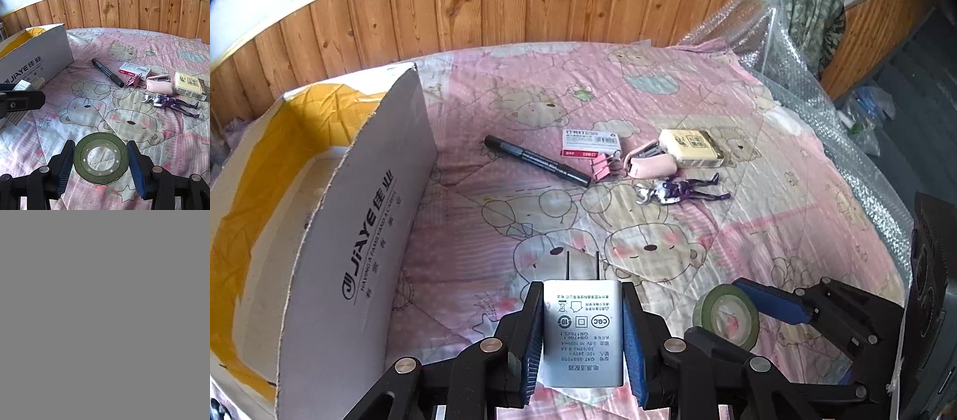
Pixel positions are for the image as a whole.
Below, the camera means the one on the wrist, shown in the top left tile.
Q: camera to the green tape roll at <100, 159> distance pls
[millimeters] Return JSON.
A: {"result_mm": 186}
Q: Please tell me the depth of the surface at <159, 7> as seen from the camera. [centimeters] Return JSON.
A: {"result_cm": 44.1}
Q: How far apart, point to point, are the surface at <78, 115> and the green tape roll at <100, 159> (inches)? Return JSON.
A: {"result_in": 3.6}
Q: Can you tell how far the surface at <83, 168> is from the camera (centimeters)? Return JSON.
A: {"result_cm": 10.2}
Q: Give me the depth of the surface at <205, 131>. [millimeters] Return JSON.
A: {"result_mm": 196}
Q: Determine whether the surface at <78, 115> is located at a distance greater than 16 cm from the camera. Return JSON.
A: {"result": true}
